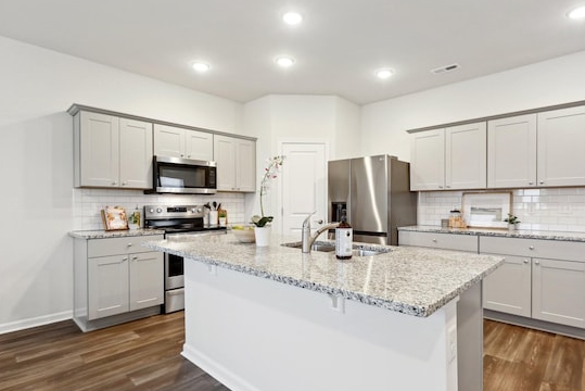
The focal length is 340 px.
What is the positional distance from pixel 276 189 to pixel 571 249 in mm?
3316

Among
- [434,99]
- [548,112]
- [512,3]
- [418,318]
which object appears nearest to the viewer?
[418,318]

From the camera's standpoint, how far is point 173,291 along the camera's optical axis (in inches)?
152

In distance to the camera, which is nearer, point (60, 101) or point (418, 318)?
point (418, 318)

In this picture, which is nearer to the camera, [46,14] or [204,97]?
[46,14]

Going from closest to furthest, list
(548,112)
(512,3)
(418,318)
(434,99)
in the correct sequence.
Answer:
(418,318), (512,3), (548,112), (434,99)

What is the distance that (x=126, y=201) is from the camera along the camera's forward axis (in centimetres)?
406

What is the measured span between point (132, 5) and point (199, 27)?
0.52m

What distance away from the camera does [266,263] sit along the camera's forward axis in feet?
5.63

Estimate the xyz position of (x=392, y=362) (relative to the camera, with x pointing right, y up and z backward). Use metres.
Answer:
(0.42, -0.69, -1.36)

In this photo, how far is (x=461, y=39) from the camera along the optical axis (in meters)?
3.17

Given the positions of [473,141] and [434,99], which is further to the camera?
[434,99]

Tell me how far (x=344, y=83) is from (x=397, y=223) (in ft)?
6.19

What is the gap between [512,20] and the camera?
9.19ft

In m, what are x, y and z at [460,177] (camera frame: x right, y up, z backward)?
(1.96, 0.21, -3.85)

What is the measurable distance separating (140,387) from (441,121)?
4.24 m

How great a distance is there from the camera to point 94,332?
10.7ft

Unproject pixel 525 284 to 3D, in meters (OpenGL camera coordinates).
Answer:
(2.23, -0.85, -3.09)

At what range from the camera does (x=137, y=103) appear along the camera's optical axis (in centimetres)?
424

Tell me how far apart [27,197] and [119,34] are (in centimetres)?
181

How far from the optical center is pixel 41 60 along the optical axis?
11.9 feet

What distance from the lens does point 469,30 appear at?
301 centimetres

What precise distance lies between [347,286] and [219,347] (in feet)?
4.90
